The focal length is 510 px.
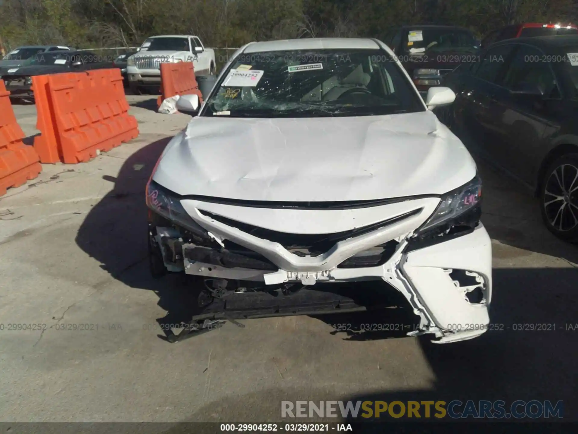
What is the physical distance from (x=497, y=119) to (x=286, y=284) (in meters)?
3.90

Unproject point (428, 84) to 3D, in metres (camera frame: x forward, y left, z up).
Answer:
(9.25, -2.55, 2.41)

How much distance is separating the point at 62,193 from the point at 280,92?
137 inches

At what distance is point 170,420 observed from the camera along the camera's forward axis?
103 inches

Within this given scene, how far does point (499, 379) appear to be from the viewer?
112 inches

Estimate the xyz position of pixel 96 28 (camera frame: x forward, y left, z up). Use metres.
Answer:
(32.94, 12.51, 12.26)

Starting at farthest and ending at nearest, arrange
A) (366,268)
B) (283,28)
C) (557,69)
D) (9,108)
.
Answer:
(283,28)
(9,108)
(557,69)
(366,268)

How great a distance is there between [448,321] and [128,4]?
3416 cm

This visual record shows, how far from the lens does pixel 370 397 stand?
2.73 meters

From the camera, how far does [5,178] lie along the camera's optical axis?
241 inches

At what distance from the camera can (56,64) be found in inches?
551

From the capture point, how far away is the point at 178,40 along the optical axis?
676 inches

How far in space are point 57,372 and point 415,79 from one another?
8.08 m

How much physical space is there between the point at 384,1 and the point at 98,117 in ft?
78.1

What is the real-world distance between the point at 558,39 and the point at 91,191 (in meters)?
5.52

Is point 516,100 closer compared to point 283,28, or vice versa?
point 516,100

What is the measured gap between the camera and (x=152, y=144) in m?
8.80

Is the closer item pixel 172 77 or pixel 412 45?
pixel 412 45

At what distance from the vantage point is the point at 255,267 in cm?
264

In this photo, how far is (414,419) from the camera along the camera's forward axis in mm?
2592

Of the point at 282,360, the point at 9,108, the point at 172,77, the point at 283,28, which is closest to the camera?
the point at 282,360

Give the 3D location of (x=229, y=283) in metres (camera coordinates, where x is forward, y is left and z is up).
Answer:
(2.81, 0.33, -0.37)
